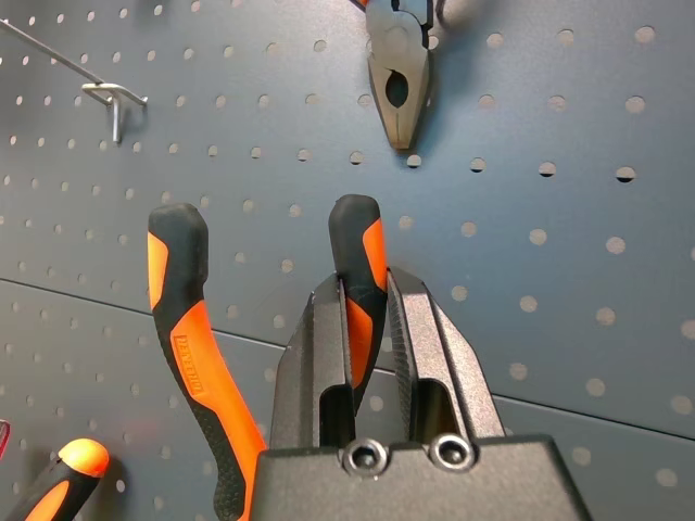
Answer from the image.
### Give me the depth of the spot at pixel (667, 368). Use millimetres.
147 millimetres

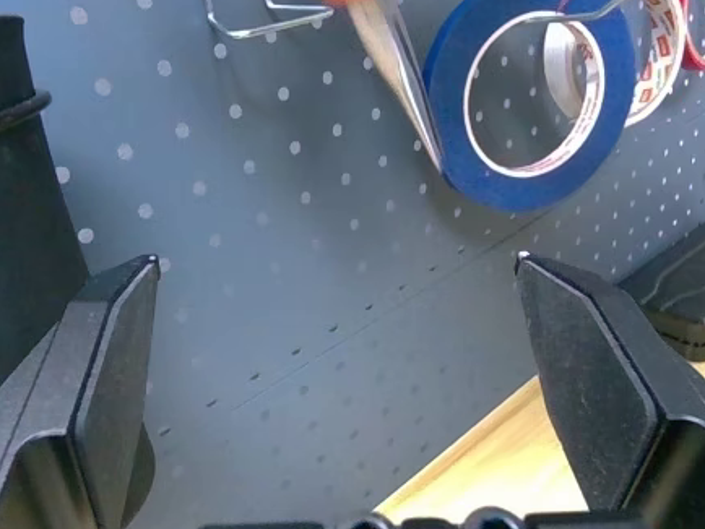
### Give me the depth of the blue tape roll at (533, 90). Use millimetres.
391 millimetres

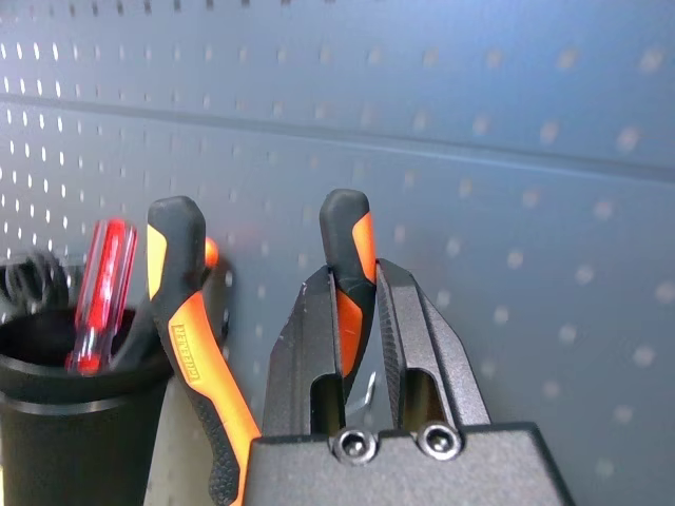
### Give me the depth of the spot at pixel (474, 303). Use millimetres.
184 millimetres

